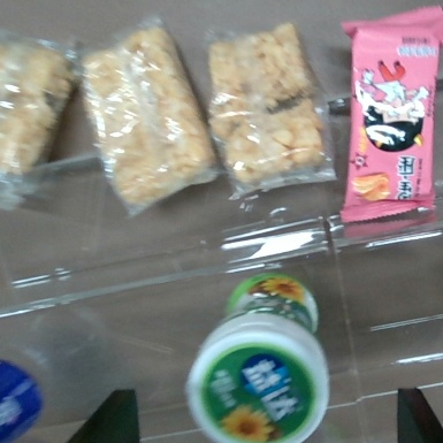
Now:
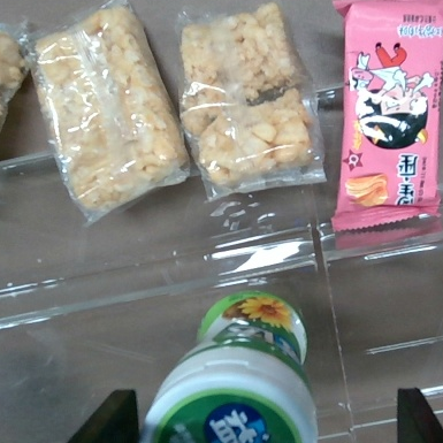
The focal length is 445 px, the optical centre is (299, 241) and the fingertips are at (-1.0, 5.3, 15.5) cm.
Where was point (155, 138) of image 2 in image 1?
[189, 142]
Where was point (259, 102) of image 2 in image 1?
[278, 111]
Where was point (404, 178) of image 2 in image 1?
[403, 177]
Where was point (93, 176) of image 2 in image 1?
[134, 175]
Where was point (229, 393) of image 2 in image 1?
[258, 347]
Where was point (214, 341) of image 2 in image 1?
[243, 309]
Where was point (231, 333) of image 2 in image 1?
[257, 304]
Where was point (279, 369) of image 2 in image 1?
[296, 330]
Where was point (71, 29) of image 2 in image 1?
[114, 47]
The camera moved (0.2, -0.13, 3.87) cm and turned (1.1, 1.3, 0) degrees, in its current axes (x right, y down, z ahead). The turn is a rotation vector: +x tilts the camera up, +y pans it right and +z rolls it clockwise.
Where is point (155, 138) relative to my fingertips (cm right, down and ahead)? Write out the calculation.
Same point in image 1: (189, 142)
Lens distortion: small
With the camera's turn undone = (189, 142) rotated by (-1.1, -1.3, 0) degrees = (179, 150)
Shift in x = 179 − 155 = 24 px
Pixels from centre = 179 − 299 = -120 px
Depth = (focal length × move right − pixels from centre × move ahead) / shift = (445 × 0.2 − (-120) × 3.87) / 24 = (89 − (-464.4)) / 24 = 553.4 / 24 = 23.1 cm
Right of the camera = (x − centre x) × depth / focal length = (155 − 299) × 23.1 / 445 = -7.5 cm
Down from the camera = (y − centre y) × depth / focal length = (138 − 241) × 23.1 / 445 = -5.3 cm
Offset = (right, down, depth) − fingertips = (-7.5, -5.3, 23.1) − (-1.0, 5.3, 15.5) = (-6.5, -10.6, 7.6) cm
Would closing now pinch that exact spot? no
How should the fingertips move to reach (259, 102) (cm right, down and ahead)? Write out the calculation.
Same point in image 1: (278, 111)
Lens distortion: small
With the camera's turn undone = (278, 111) rotated by (-1.1, -1.3, 0) degrees = (268, 120)
Shift in y = 120 − 102 = 18 px
Pixels from centre = 120 − 241 = -121 px
Depth = (focal length × move down − pixels from centre × move ahead) / shift = (445 × (-0.13) − (-121) × 3.87) / 18 = (-57.85 − (-468.27)) / 18 = 410.42 / 18 = 22.8 cm
Right of the camera = (x − centre x) × depth / focal length = (259 − 299) × 22.8 / 445 = -2.0 cm
Down from the camera = (y − centre y) × depth / focal length = (102 − 241) × 22.8 / 445 = -7.1 cm
Offset = (right, down, depth) − fingertips = (-2.0, -7.1, 22.8) − (-1.0, 5.3, 15.5) = (-1.0, -12.4, 7.3) cm
Would closing now pinch that exact spot? no
